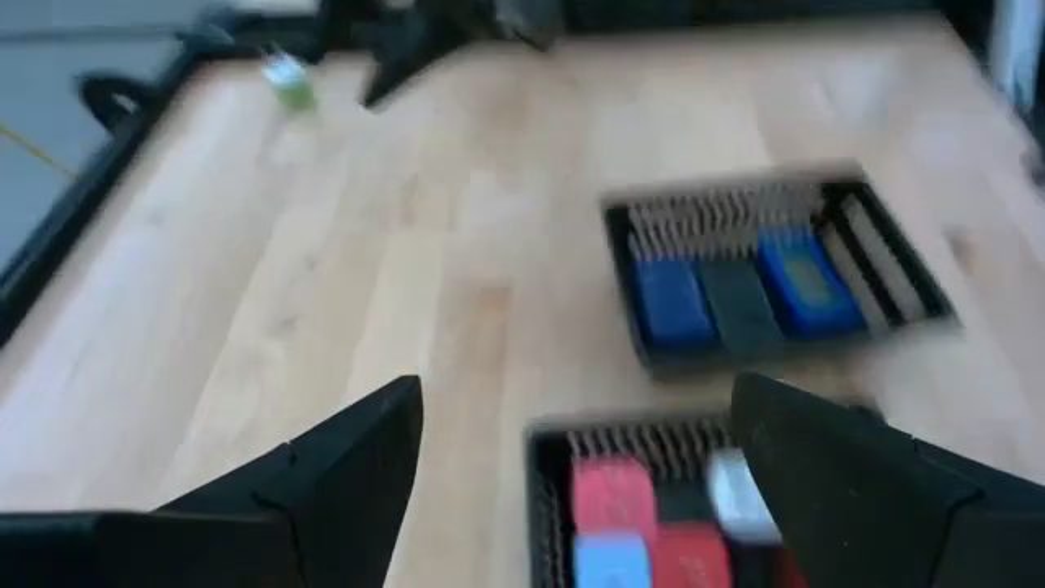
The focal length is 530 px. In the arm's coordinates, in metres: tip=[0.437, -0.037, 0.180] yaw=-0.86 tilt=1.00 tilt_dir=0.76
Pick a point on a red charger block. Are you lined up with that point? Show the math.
Red charger block: pixel (614, 498)
Spot straight below the gripper: (577, 541)
Offset right in the image ≈ 0.017 m
Offset up in the image ≈ 0.018 m
Image right, in the arm's axes = (cos(yaw), sin(yaw)) = (cos(-0.86), sin(-0.86)) = (0.652, -0.758)
Image up, in the arm's axes = (-sin(yaw), cos(yaw)) = (0.758, 0.652)
Move = offset right × image right + offset up × image up = 0.017 × (0.652, -0.758) + 0.018 × (0.758, 0.652) = (0.025, -0.001) m
Target = tip + move = (0.437, -0.037) + (0.025, -0.001) = (0.462, -0.038) m
Length of the move = √(0.025² + (-0.001)²) = 0.025 m
Lined up (within 0.02 m)? 0.025 ≥ 0.02, so no
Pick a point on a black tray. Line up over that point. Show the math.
Black tray: pixel (905, 299)
Spot straight below the gripper: (577, 541)
Offset right in the image ≈ 0.177 m
Offset up in the image ≈ 0.115 m
Image right, in the arm's axes = (cos(yaw), sin(yaw)) = (cos(-0.86), sin(-0.86)) = (0.652, -0.758)
Image up, in the arm's axes = (-sin(yaw), cos(yaw)) = (0.758, 0.652)
Move = offset right × image right + offset up × image up = 0.177 × (0.652, -0.758) + 0.115 × (0.758, 0.652) = (0.203, -0.059) m
Target = tip + move = (0.437, -0.037) + (0.203, -0.059) = (0.640, -0.096) m
Length of the move = √(0.203² + (-0.059)²) = 0.211 m
Lined up before moving (within 0.02 m)? 0.211 ≥ 0.02, so no
